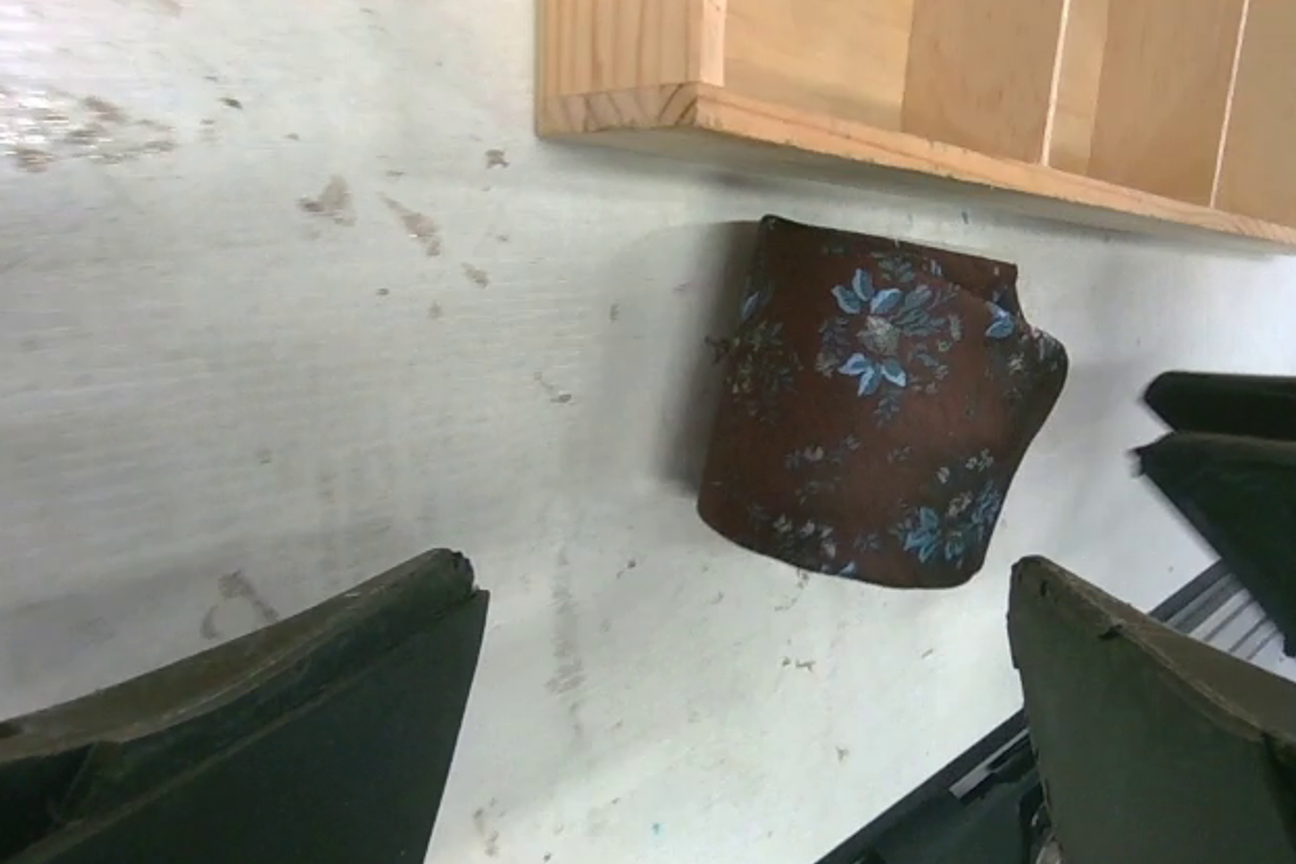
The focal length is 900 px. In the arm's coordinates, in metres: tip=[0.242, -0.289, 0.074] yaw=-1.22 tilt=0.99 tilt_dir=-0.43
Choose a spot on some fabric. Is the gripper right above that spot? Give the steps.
Fabric: at (894, 372)
Spot straight below the gripper: (528, 494)
Error right in the picture ≈ 0.055 m
Error up in the picture ≈ 0.027 m
Picture right, in the arm's axes = (cos(yaw), sin(yaw)) = (cos(-1.22), sin(-1.22)) = (0.344, -0.939)
Picture up, in the arm's axes = (-sin(yaw), cos(yaw)) = (0.939, 0.344)
Move = error right * picture right + error up * picture up = 0.055 * (0.344, -0.939) + 0.027 * (0.939, 0.344) = (0.044, -0.042) m
Target = tip + move = (0.242, -0.289) + (0.044, -0.042) = (0.286, -0.331) m
Distance to move = sqrt(0.044^2 + (-0.042)^2) = 0.061 m
Lined up (within 0.02 m)? 0.061 >= 0.02, so no
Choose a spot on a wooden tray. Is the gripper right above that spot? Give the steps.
Wooden tray: at (1095, 92)
Spot straight below the gripper: (528, 494)
Error right in the picture ≈ 0.228 m
Error up in the picture ≈ 0.104 m
Picture right, in the arm's axes = (cos(yaw), sin(yaw)) = (cos(-1.22), sin(-1.22)) = (0.344, -0.939)
Picture up, in the arm's axes = (-sin(yaw), cos(yaw)) = (0.939, 0.344)
Move = error right * picture right + error up * picture up = 0.228 * (0.344, -0.939) + 0.104 * (0.939, 0.344) = (0.176, -0.178) m
Target = tip + move = (0.242, -0.289) + (0.176, -0.178) = (0.418, -0.467) m
Distance to move = sqrt(0.176^2 + (-0.178)^2) = 0.250 m
Lined up (within 0.02 m)? 0.250 >= 0.02, so no
